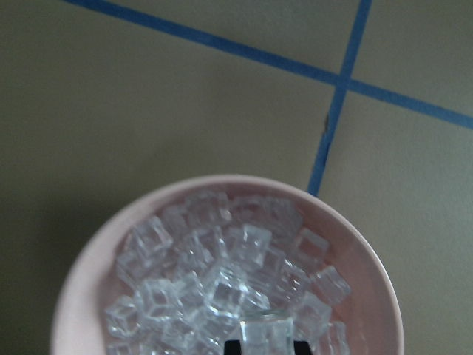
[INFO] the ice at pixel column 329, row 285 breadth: 0.022 meters
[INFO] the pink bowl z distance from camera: 0.225 meters
